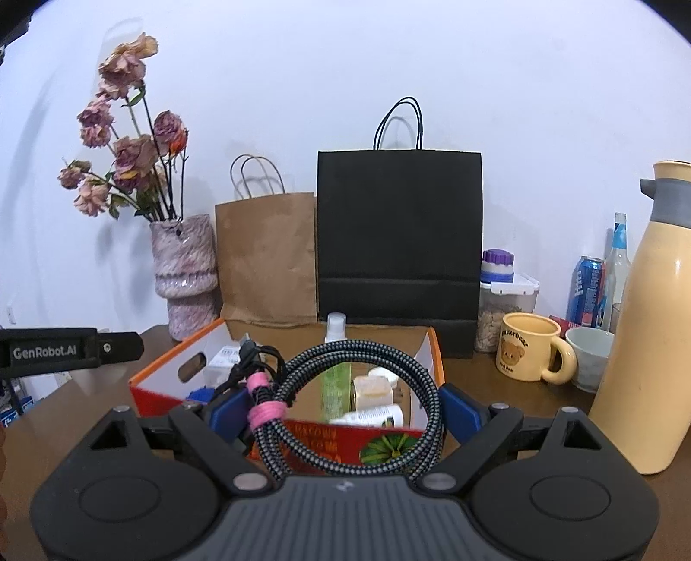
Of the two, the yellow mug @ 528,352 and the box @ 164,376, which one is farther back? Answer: yellow mug
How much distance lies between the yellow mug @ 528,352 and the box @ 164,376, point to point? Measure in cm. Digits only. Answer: 48.4
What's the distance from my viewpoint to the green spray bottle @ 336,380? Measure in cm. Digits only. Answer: 31.8
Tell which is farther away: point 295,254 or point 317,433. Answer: point 295,254
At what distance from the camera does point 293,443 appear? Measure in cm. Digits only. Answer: 11.4
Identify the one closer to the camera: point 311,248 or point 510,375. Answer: point 510,375
